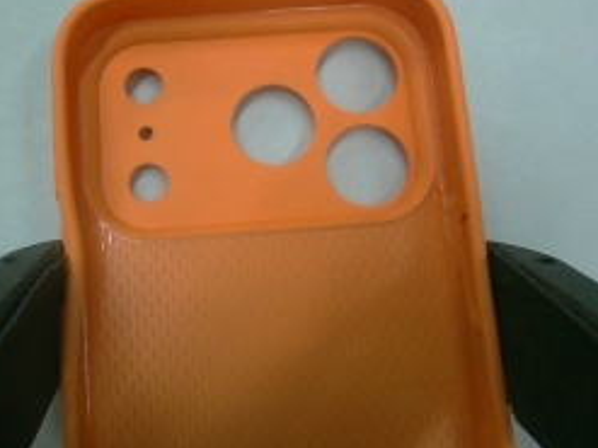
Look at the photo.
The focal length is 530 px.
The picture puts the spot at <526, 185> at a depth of 0.118 m.
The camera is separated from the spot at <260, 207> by 0.094 m.
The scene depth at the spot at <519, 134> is 0.120 m.
